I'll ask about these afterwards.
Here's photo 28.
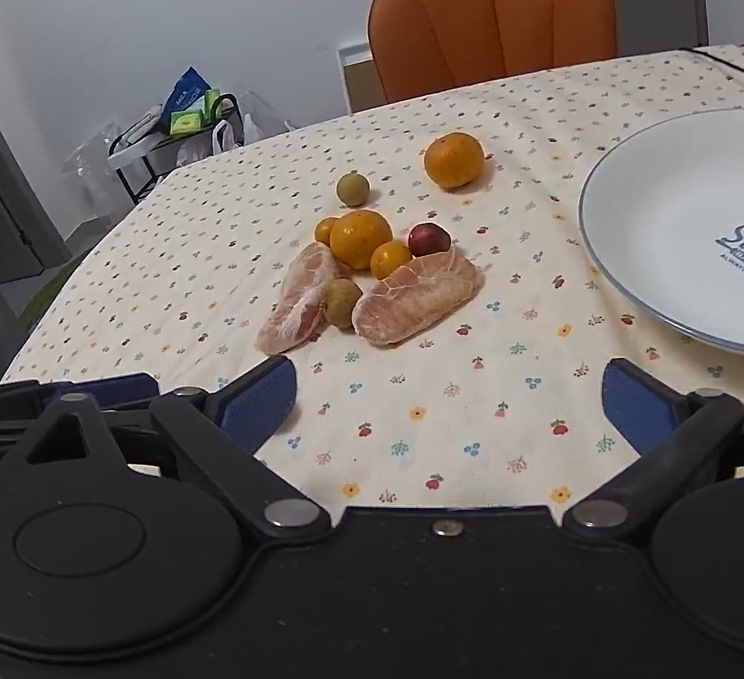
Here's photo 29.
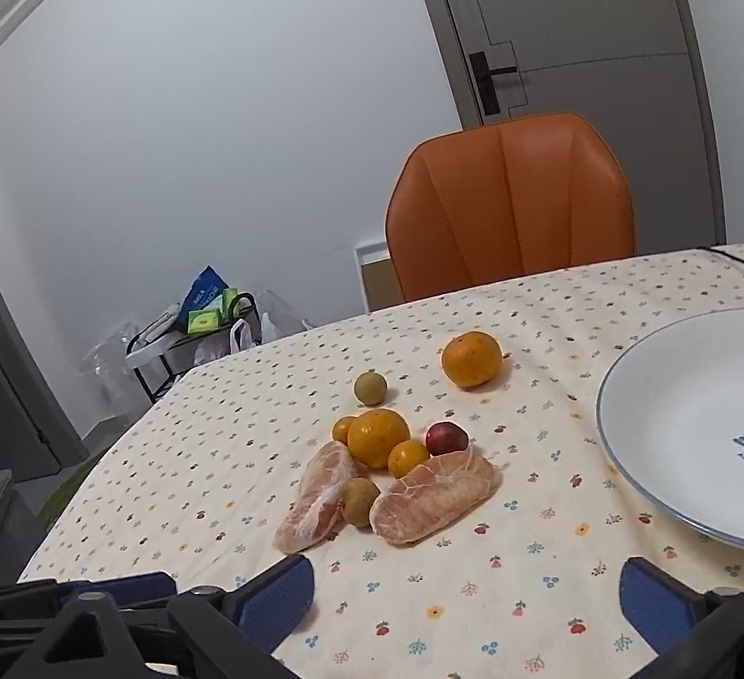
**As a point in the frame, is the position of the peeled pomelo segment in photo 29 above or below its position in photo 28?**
Below.

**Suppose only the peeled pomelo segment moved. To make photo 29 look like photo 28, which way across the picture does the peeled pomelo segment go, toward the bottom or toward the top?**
Toward the top.

